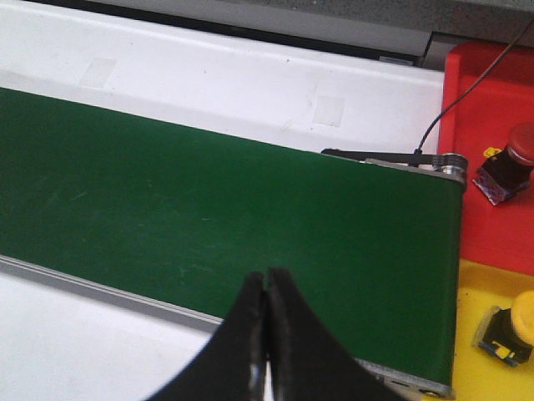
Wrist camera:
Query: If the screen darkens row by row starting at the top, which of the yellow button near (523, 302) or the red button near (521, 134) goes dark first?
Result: The red button
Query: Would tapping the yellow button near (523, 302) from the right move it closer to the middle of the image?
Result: Yes
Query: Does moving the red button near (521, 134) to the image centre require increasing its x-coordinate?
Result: No
